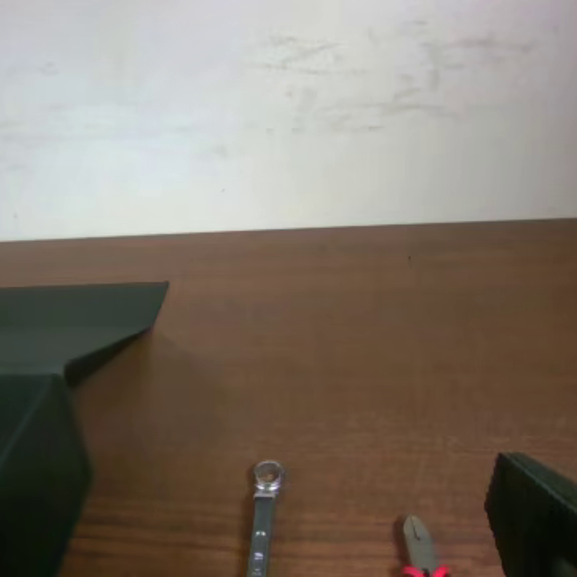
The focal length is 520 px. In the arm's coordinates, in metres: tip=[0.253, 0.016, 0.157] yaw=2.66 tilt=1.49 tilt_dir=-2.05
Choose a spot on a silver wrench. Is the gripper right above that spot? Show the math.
Silver wrench: pixel (266, 470)
Going straight down, the gripper lands: below the picture
Gap right in the picture ≈ 0.004 m
Gap up in the picture ≈ 0.167 m
Picture right, in the arm's axes = (cos(yaw), sin(yaw)) = (cos(2.66), sin(2.66)) = (-0.886, 0.463)
Picture up, in the arm's axes = (-sin(yaw), cos(yaw)) = (-0.463, -0.886)
Move = gap right × picture right + gap up × picture up = 0.004 × (-0.886, 0.463) + 0.167 × (-0.463, -0.886) = (-0.081, -0.146) m
Goal = tip + move = (0.253, 0.016) + (-0.081, -0.146) = (0.172, -0.130) m
Distance to move = √((-0.081)² + (-0.146)²) = 0.167 m
Lined up (within 0.02 m)? 0.167 ≥ 0.02, so no
